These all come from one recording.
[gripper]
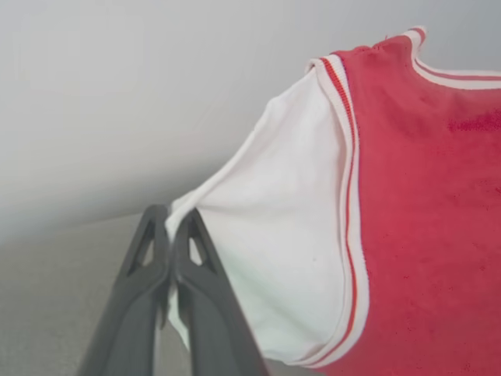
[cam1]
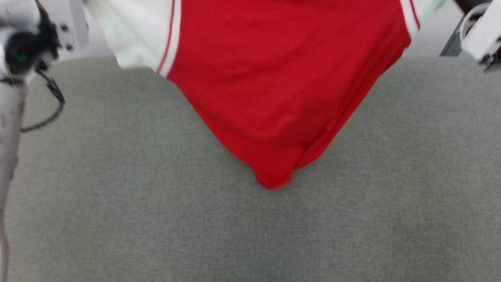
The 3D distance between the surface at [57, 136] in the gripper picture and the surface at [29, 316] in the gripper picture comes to twenty-one centimetres.
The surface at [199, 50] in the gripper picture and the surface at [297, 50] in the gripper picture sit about twelve centimetres from each other.
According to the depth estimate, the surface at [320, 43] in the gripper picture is forty-five centimetres from the camera.
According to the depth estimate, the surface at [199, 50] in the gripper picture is forty-one centimetres from the camera.
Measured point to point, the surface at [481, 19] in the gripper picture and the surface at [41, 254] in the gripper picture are sixty centimetres apart.
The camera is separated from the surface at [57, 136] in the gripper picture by forty-five centimetres.
